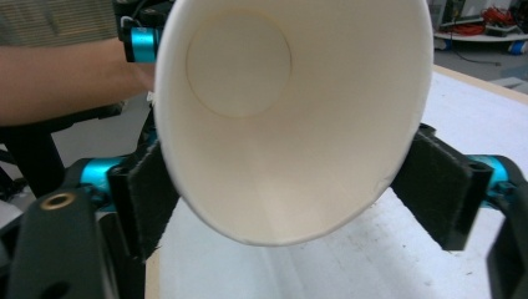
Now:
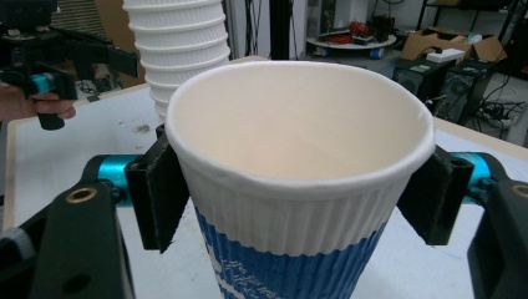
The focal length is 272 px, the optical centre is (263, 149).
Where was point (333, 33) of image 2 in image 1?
[459, 22]
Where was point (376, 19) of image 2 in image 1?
[525, 4]
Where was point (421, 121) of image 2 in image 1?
moved
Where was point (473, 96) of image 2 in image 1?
out of view
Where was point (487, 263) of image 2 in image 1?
on the gripper
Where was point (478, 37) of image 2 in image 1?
out of view
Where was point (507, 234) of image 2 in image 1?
on the gripper
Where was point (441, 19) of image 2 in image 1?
out of view
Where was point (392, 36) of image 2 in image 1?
out of view
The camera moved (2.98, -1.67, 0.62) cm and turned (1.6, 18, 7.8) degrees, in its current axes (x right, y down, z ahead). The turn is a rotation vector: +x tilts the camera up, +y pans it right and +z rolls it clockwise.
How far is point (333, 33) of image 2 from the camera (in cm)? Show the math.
Match in image 1: (459, 22)
Lens distortion: small
With the camera's turn undone = (459, 22) rotated by (-1.6, -18, -7.8) degrees = (334, 32)
Shift in x = 334 - 333 = 1 px, too small to triangulate
Estimated depth ≈ 290.0 cm
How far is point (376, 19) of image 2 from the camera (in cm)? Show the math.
Match in image 1: (525, 4)
Lens distortion: small
With the camera's turn undone = (525, 4) rotated by (-1.6, -18, -7.8) degrees = (378, 18)
Shift in x = 378 - 376 = 2 px, too small to triangulate
Estimated depth ≈ 319.5 cm
